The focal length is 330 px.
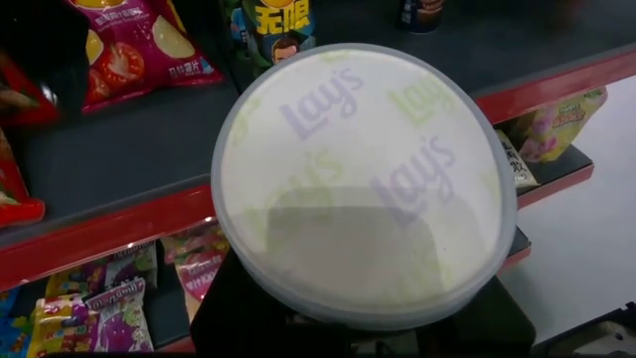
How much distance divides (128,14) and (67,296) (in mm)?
590

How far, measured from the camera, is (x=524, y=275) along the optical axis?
1162 millimetres

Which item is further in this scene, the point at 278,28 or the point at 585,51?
the point at 585,51

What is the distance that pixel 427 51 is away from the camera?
1.460 feet

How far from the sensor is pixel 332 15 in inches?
20.32

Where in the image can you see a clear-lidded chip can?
(363, 189)

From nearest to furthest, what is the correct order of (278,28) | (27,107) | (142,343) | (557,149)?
(278,28)
(27,107)
(142,343)
(557,149)

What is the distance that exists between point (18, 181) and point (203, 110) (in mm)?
187

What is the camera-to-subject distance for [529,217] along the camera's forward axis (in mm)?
1284

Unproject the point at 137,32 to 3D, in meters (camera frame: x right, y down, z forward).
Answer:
(-0.198, -0.170, 0.357)

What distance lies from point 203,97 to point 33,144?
18.9 centimetres

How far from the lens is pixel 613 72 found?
44.2cm

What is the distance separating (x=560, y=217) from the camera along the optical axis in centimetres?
129.5

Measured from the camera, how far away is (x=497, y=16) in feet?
1.673

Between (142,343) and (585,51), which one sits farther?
(142,343)

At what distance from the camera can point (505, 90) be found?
385 mm

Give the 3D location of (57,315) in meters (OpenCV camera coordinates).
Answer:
(-0.506, 0.251, 0.634)

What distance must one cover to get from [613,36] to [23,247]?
2.443 ft
